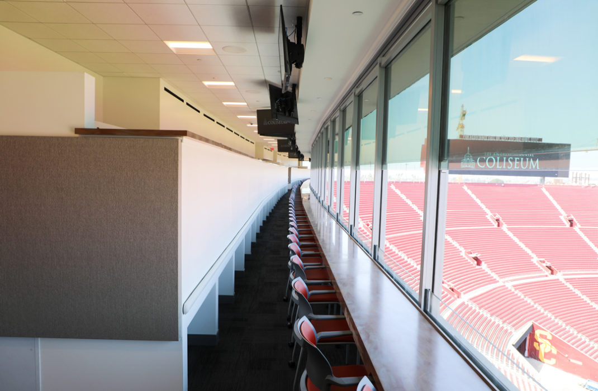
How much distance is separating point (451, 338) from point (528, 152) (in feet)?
3.34

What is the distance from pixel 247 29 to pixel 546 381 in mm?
4264

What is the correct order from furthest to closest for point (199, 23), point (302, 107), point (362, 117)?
1. point (302, 107)
2. point (362, 117)
3. point (199, 23)

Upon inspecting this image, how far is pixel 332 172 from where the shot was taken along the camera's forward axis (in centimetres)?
821

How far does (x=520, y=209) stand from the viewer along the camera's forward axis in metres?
3.04

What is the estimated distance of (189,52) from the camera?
5.09 m

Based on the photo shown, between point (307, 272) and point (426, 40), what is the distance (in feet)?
8.22

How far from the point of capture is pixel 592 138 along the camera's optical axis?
108 centimetres

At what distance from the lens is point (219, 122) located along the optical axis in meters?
11.4

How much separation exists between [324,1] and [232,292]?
9.94 feet

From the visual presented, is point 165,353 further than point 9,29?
No

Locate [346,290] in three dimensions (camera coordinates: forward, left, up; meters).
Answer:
(2.58, -0.36, -0.70)

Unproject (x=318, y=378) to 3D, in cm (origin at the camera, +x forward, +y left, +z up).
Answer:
(166, -9, -88)

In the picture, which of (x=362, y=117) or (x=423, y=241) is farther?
(x=362, y=117)

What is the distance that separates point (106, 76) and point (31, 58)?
1.84 meters

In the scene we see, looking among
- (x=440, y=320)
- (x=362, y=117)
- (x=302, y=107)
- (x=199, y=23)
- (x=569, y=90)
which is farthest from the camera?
(x=302, y=107)

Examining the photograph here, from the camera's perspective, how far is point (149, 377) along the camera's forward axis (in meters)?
2.03

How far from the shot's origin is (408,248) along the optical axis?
6.23 meters

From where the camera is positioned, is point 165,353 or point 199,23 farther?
point 199,23

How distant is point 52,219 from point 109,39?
3682 millimetres

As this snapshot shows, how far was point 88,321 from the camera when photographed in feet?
6.63

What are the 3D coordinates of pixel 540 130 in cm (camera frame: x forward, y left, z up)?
(135, -94, 25)

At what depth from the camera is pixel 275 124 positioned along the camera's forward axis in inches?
278
